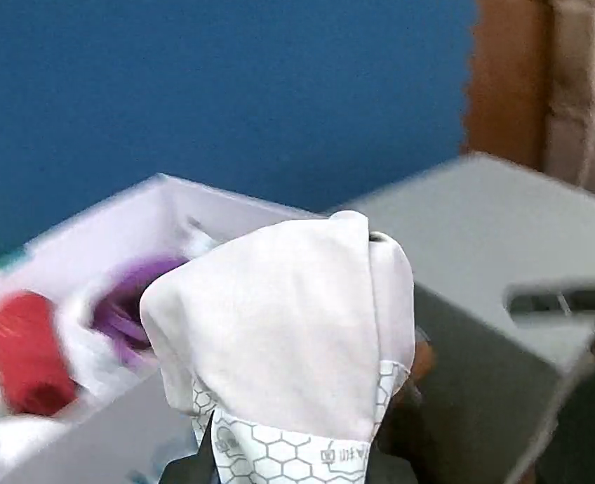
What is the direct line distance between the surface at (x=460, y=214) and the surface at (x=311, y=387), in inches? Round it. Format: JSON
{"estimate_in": 18}
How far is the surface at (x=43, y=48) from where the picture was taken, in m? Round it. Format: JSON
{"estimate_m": 0.33}
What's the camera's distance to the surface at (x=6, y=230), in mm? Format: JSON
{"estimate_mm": 371}
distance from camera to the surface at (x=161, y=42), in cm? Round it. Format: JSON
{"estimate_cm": 40}
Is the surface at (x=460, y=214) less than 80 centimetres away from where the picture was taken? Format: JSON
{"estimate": true}
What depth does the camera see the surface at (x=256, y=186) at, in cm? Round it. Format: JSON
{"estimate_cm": 54}
